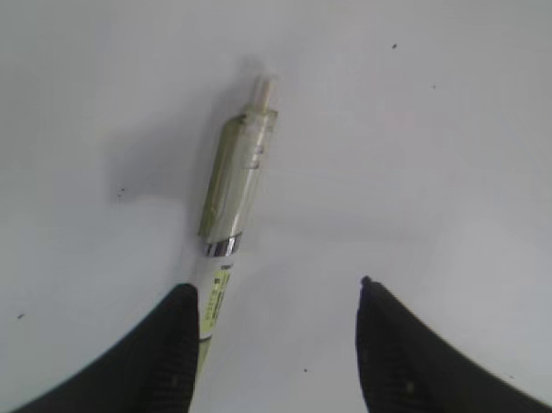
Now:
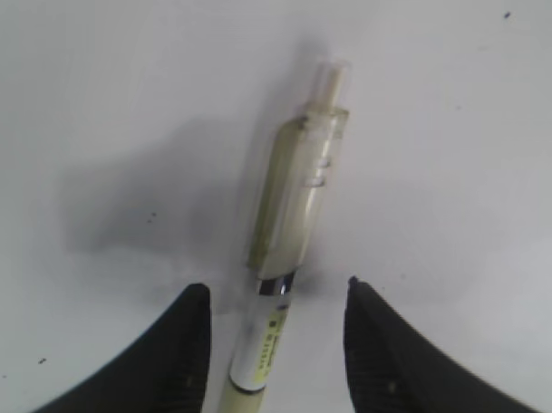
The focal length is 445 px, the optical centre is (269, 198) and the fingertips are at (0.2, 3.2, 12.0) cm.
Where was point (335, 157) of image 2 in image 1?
[267, 146]
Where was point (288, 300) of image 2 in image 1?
[232, 260]
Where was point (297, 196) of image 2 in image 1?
[238, 176]
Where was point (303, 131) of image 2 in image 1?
[242, 126]
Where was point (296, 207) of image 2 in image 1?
[237, 184]
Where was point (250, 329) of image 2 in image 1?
[198, 285]
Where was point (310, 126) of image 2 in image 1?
[247, 122]
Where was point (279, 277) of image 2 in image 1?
[224, 241]
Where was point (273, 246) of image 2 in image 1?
[219, 216]
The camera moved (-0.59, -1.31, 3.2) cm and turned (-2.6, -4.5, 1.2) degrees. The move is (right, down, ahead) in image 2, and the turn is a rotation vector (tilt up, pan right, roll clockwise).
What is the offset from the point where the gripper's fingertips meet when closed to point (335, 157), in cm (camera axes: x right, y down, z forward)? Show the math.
Match in image 1: (267, 146)
Lens distortion: small
Corrected for the turn = (267, 146) rotated by (2.6, 4.5, -1.2) degrees = (301, 125)
Disparity in x = 301 − 335 = -34 px
Pixels from centre = 301 − 269 = 32 px
Depth = (focal length × move right − pixels from centre × move ahead) ÷ disparity = (445 × (-0.59) − 32 × 3.2) ÷ (-34) = (-262.55 − 102.4) ÷ (-34) = -364.95 ÷ (-34) = 10.7 cm
Right of the camera = (x − centre x) × depth ÷ focal length = (335 − 269) × 10.7 ÷ 445 = 1.6 cm
Down from the camera = (y − centre y) × depth ÷ focal length = (157 − 198) × 10.7 ÷ 445 = -1.0 cm
Offset = (right, down, depth) − fingertips = (1.6, -1.0, 10.7) − (0.2, 3.2, 12.0) = (1.4, -4.2, -1.3) cm
Would the fingertips close on that exact spot? no
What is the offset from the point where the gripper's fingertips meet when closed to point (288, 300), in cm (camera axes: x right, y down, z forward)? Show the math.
Match in image 1: (232, 260)
Lens distortion: small
Corrected for the turn = (232, 260) rotated by (2.6, 4.5, -1.2) degrees = (268, 240)
Disparity in y = 240 − 300 = -60 px
Pixels from centre = 240 − 198 = 42 px
Depth = (focal length × move down − pixels from centre × move ahead) ÷ disparity = (445 × (-1.31) − 42 × 3.2) ÷ (-60) = (-582.95 − 134.4) ÷ (-60) = -717.35 ÷ (-60) = 12.0 cm
Right of the camera = (x − centre x) × depth ÷ focal length = (288 − 269) × 12.0 ÷ 445 = 0.5 cm
Down from the camera = (y − centre y) × depth ÷ focal length = (300 − 198) × 12.0 ÷ 445 = 2.8 cm
Offset = (right, down, depth) − fingertips = (0.5, 2.8, 12.0) − (0.2, 3.2, 12.0) = (0.3, -0.4, 0.0) cm
Would the fingertips close on that exact spot? yes
